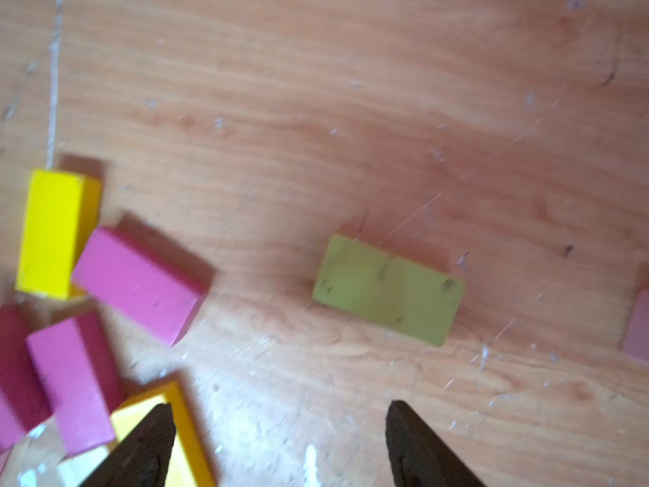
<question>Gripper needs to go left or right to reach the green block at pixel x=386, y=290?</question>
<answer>Right.</answer>
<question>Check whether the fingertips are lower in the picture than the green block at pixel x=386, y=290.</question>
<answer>Yes.</answer>
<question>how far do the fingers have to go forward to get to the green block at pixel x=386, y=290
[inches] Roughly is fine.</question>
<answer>Around 2 in forward.</answer>
